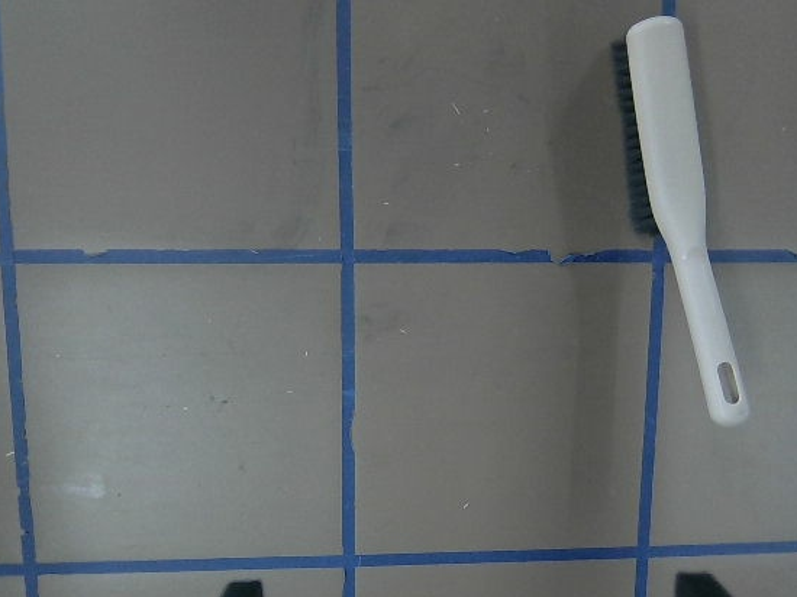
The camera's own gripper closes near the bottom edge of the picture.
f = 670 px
How far forward, along the gripper's axis, is the brush at <651, 61> from the tips of the jaws? A rough figure will do.
Answer:
About 31 cm.
pointing at the brush at <651, 61>: required horizontal and vertical move
A rough figure will do.
Answer:
14 cm to the right and 22 cm up.
